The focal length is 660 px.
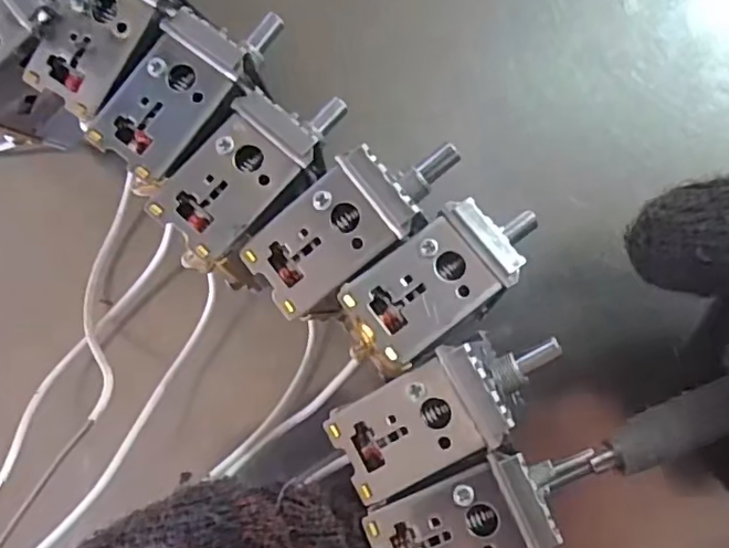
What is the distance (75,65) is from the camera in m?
0.16

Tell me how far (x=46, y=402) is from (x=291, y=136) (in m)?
0.12

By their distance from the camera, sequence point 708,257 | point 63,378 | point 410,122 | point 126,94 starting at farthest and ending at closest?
point 410,122 → point 63,378 → point 126,94 → point 708,257

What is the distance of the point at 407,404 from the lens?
14.5cm

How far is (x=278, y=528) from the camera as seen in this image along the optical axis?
13.2 cm

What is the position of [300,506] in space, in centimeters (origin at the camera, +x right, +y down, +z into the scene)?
(-1.4, 5.0, 14.1)

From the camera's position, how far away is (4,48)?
15.8 centimetres

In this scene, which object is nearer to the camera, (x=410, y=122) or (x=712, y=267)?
(x=712, y=267)

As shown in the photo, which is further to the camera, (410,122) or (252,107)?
(410,122)

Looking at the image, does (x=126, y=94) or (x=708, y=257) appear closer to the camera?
(x=708, y=257)

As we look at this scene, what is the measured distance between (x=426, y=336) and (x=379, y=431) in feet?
0.08

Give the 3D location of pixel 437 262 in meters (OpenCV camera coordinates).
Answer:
(0.017, -0.003, 0.147)

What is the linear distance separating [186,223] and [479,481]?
87mm

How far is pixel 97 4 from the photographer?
15.4 cm

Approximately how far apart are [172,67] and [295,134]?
0.03m

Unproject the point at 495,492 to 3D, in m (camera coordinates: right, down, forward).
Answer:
(0.028, 0.047, 0.142)

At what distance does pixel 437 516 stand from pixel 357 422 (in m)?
0.03

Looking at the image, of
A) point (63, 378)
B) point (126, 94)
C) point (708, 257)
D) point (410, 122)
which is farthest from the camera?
point (410, 122)

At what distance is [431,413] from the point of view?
0.14m

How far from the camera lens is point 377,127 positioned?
467mm

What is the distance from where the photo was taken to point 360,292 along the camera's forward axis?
0.477 feet

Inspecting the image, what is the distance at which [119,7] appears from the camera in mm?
153

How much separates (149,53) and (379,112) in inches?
12.98
